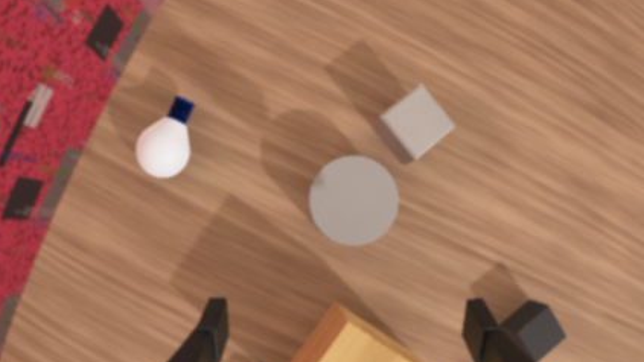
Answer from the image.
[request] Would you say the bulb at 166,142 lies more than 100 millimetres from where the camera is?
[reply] Yep.
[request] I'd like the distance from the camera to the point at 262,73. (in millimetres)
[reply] 264 millimetres.
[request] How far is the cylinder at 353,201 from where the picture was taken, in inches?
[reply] 9.4 inches.
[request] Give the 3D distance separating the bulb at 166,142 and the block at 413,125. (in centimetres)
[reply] 11.8 centimetres.
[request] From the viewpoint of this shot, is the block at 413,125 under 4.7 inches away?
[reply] Nope.
